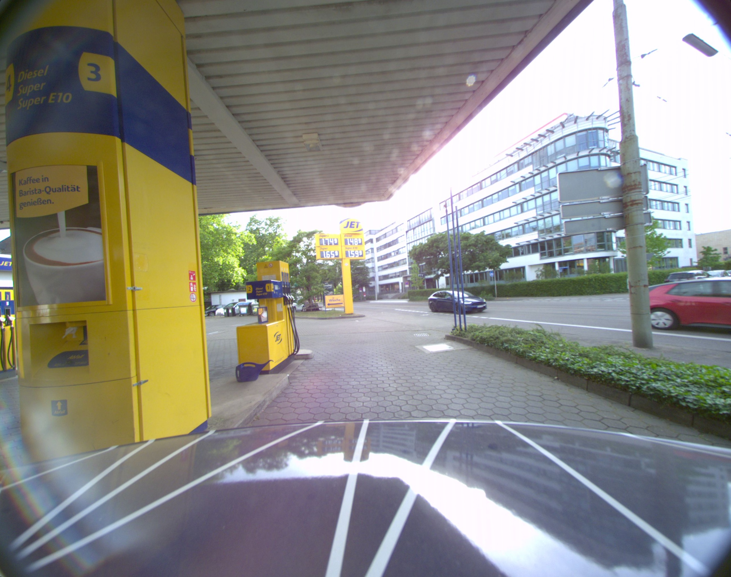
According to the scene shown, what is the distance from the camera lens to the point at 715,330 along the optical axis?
23.3 ft

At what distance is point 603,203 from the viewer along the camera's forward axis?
20.5ft

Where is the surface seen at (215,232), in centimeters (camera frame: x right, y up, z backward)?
(-2088, 809, -3532)

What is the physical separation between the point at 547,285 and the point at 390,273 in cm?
5078

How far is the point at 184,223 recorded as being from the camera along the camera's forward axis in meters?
2.67

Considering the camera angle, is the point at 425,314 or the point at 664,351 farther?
the point at 425,314

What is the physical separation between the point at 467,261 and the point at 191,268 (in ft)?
102

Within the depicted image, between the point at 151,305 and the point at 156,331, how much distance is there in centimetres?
23

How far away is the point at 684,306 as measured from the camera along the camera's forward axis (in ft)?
24.9

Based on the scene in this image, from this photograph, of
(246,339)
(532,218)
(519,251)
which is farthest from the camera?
(519,251)

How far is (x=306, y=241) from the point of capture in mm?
27740

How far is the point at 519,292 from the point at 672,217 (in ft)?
125

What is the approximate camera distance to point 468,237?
3207 cm

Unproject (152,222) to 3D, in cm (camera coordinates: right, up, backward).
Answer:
(-189, 61, -226)

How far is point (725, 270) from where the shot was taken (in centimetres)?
3280

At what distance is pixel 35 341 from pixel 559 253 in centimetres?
4450

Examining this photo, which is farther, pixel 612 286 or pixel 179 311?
pixel 612 286

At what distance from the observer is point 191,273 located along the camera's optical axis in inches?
105

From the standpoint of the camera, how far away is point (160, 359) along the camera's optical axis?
7.33ft

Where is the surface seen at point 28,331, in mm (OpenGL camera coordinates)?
(-2297, -270, -1744)

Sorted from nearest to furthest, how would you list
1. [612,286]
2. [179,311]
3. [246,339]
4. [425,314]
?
1. [179,311]
2. [246,339]
3. [425,314]
4. [612,286]

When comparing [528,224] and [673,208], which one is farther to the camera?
[673,208]

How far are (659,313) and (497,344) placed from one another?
6.47 metres
